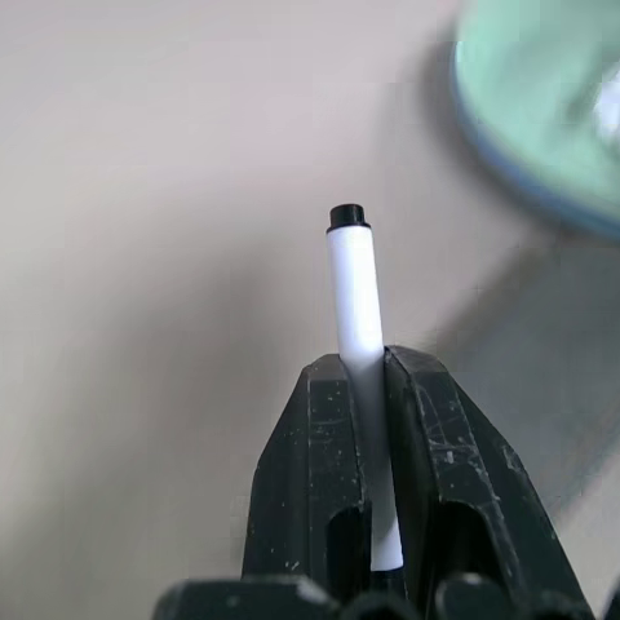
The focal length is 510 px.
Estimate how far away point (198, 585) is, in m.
0.051
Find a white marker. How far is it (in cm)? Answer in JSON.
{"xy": [351, 257], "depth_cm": 9.8}
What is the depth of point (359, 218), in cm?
10.0
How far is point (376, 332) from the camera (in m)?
0.096
